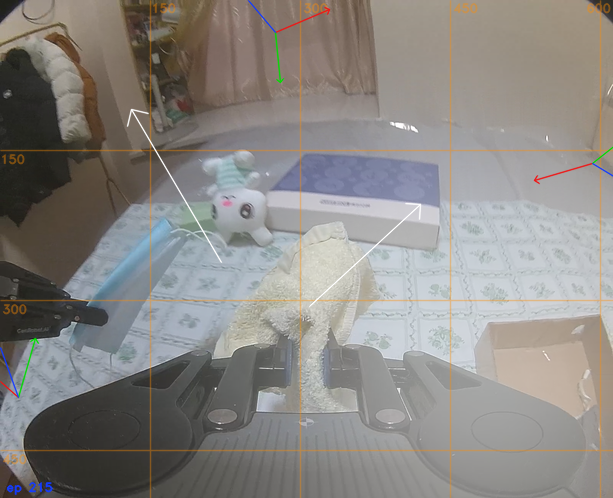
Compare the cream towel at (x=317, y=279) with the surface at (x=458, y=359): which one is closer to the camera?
the cream towel at (x=317, y=279)

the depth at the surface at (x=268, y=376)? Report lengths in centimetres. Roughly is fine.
about 10 centimetres

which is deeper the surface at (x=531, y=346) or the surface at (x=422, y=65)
the surface at (x=422, y=65)

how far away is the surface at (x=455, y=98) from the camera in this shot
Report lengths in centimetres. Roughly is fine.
about 96 centimetres

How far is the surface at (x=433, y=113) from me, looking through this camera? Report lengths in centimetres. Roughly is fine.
about 103 centimetres

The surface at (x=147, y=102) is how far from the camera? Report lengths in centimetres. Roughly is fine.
about 145 centimetres

